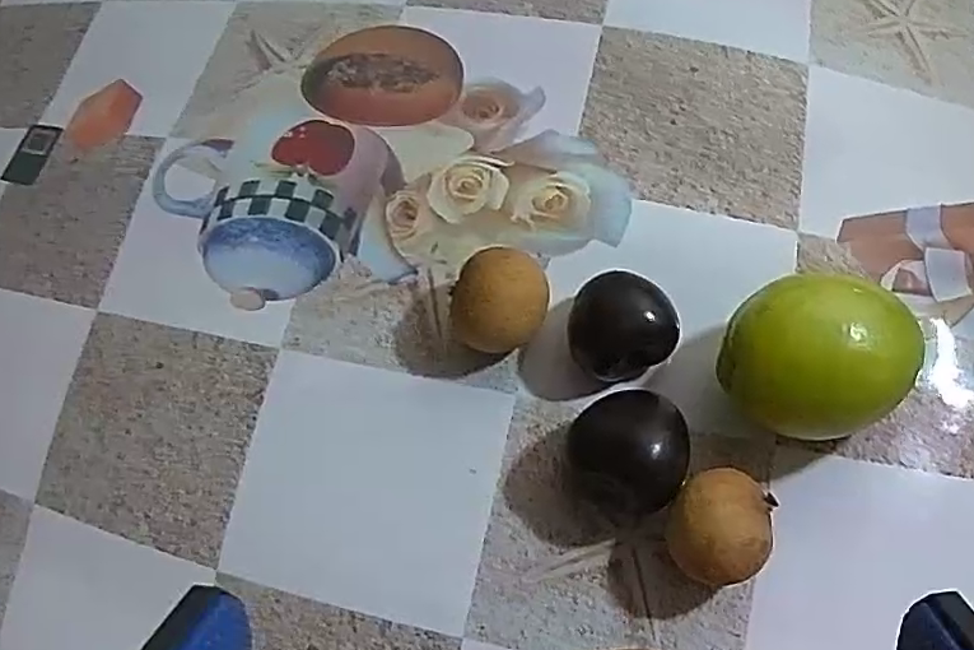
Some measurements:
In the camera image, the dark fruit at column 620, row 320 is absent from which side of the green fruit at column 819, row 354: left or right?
right
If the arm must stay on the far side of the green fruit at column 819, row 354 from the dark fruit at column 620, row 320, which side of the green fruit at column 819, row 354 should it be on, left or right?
right
